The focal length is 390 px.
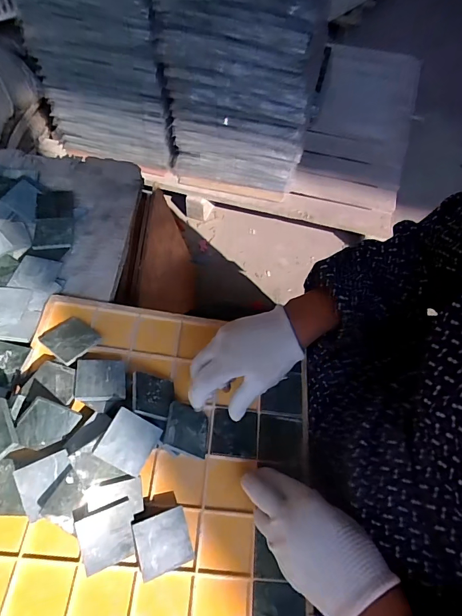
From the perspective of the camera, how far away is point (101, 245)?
0.529 metres

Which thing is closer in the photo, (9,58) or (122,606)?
(122,606)

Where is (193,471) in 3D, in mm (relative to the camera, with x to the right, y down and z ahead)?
(-39, 172, 404)

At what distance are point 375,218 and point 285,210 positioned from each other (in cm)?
26.1

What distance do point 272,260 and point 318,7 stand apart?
603 mm

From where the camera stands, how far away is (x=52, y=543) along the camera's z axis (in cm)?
35.7

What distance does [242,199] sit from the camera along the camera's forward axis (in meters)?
1.173

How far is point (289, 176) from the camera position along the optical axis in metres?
1.096

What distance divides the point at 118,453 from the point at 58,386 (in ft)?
0.320

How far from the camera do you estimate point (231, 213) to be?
4.160ft

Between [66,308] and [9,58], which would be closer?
[66,308]

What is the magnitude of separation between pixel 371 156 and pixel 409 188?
1.226 ft

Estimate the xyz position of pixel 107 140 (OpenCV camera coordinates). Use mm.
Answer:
(-378, -510, 1176)

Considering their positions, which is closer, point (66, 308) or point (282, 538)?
point (282, 538)

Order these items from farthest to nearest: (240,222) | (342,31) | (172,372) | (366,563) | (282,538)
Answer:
(342,31) → (240,222) → (172,372) → (282,538) → (366,563)

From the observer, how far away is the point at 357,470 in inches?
14.37

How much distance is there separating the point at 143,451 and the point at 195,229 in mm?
931

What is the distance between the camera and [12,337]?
0.437 meters

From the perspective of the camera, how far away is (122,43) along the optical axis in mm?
966

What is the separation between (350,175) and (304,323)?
42.12 inches

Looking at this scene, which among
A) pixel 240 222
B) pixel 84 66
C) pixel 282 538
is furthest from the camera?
pixel 240 222

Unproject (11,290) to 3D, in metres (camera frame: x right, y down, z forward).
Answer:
(-0.264, -0.022, 0.464)

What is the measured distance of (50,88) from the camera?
1066 millimetres
